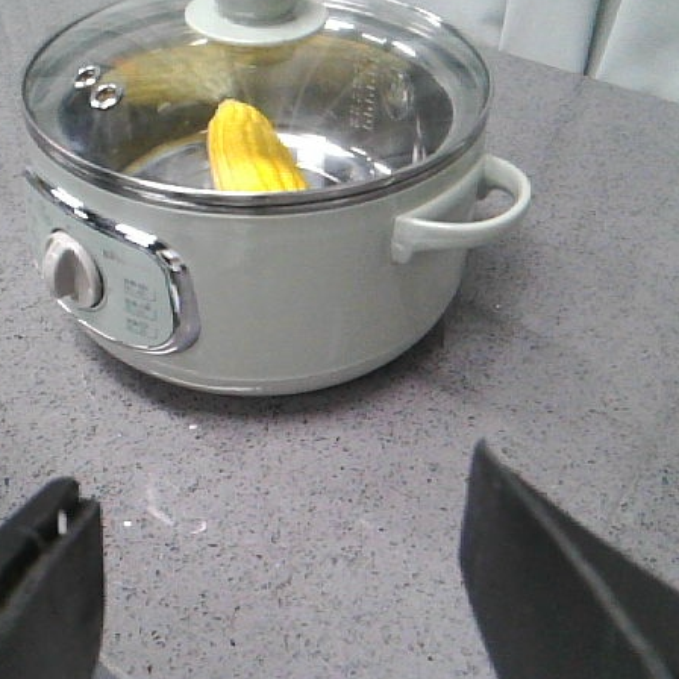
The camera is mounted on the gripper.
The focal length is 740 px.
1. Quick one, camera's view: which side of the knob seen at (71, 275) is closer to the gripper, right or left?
right
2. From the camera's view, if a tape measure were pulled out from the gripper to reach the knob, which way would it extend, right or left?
left
